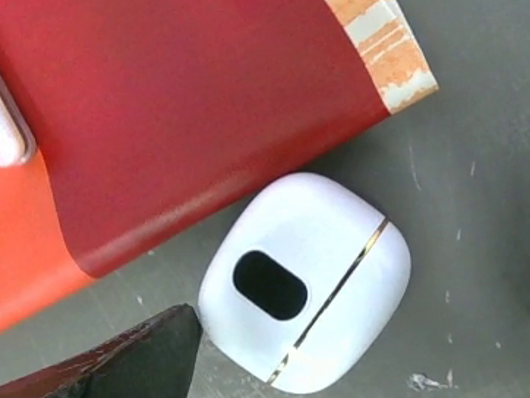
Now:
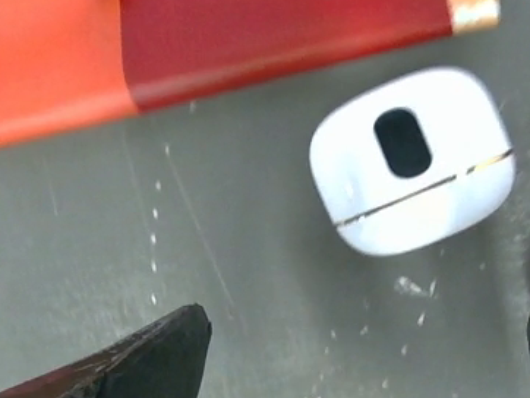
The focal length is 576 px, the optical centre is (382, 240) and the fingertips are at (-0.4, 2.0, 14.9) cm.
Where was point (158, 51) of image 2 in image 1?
[96, 213]
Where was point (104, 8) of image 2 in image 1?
[33, 181]
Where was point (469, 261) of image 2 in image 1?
[483, 342]
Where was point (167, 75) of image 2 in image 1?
[111, 236]
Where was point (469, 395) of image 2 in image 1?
out of view
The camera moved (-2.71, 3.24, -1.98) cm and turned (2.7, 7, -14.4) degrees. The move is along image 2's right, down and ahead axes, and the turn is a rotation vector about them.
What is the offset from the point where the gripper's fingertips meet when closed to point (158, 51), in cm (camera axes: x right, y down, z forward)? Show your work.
Same point in image 1: (96, 213)
Lens distortion: small
Corrected for the turn = (96, 213) rotated by (-2.7, -7, 14.4) degrees = (18, 155)
Disparity in x = 18 - 158 = -140 px
Pixels from centre = 18 - 382 = -364 px
Depth = (focal length × move right - pixels from centre × move ahead) / disparity = (576 × (-2.71) - (-364) × (-1.98)) / (-140) = (-1560.96 - 720.72) / (-140) = -2281.68 / (-140) = 16.3 cm
Right of the camera = (x - centre x) × depth / focal length = (158 - 382) × 16.3 / 576 = -6.3 cm
Down from the camera = (y - centre y) × depth / focal length = (51 - 240) × 16.3 / 576 = -5.3 cm
From the fingertips = (right, down, depth) - fingertips = (-6.3, -5.3, 16.3) - (-0.4, 2.0, 14.9) = (-5.9, -7.3, 1.4) cm
Between the fingers? no
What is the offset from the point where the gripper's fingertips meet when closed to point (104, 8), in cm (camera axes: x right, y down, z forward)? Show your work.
Same point in image 1: (33, 181)
Lens distortion: small
Corrected for the turn = (33, 181) rotated by (-2.7, -7, 14.4) degrees = (-42, 104)
Disparity in x = -42 - 104 = -146 px
Pixels from centre = -42 - 382 = -424 px
Depth = (focal length × move right - pixels from centre × move ahead) / disparity = (576 × (-2.71) - (-424) × (-1.98)) / (-146) = (-1560.96 - 839.52) / (-146) = -2400.48 / (-146) = 16.4 cm
Right of the camera = (x - centre x) × depth / focal length = (104 - 382) × 16.4 / 576 = -7.9 cm
Down from the camera = (y - centre y) × depth / focal length = (8 - 240) × 16.4 / 576 = -6.6 cm
From the fingertips = (right, down, depth) - fingertips = (-7.9, -6.6, 16.4) - (-0.4, 2.0, 14.9) = (-7.5, -8.6, 1.5) cm
Between the fingers? no
